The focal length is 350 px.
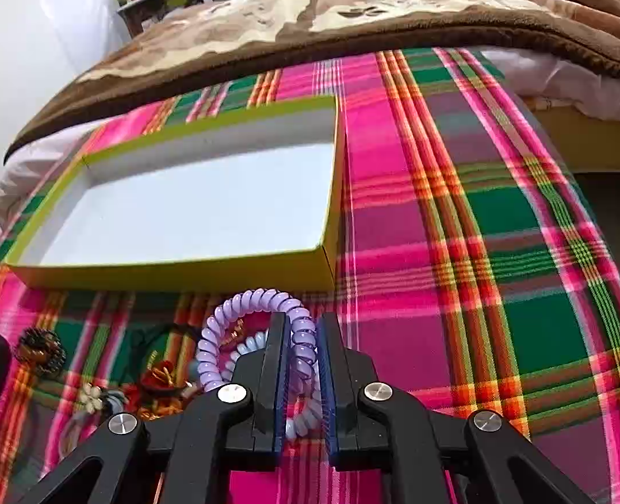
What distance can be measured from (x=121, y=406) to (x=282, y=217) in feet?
0.477

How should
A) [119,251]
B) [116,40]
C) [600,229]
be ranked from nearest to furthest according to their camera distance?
1. [600,229]
2. [119,251]
3. [116,40]

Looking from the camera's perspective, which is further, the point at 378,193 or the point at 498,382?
the point at 378,193

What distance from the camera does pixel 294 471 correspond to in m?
0.125

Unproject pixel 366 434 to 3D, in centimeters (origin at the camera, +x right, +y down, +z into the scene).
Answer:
(1.2, 3.9, 6.8)

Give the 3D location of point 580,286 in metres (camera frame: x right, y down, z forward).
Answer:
(0.136, 0.019, 0.140)

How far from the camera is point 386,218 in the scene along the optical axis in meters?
0.199

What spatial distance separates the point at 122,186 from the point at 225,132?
0.117 metres

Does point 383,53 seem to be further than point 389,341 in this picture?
Yes

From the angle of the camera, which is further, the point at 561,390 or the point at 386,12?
the point at 386,12

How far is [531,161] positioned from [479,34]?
0.347m

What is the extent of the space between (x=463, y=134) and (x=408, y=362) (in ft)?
0.567

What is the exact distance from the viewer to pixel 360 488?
11.5 cm

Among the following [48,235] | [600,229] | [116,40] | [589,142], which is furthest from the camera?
[116,40]

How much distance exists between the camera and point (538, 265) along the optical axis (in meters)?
0.155

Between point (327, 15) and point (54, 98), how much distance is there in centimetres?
79.8

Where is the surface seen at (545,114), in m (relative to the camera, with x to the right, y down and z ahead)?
(0.391, -0.220, 0.457)

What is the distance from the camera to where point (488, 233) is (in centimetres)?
17.4

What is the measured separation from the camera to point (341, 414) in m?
0.071

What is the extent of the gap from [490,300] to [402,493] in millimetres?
127

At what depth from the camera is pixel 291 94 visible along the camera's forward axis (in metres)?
0.334

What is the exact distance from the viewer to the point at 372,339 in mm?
157

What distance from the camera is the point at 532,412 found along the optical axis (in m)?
0.114
